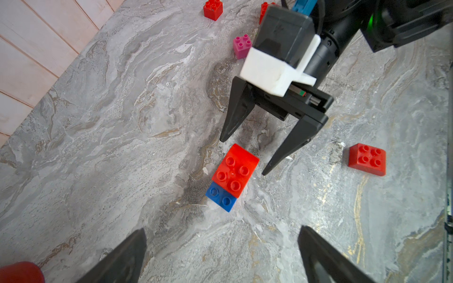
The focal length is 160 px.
How far ahead, along the approach direction, is the blue brick at (222,197) from the gripper fingers in centimetres? Format: JSON
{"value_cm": 6.1}
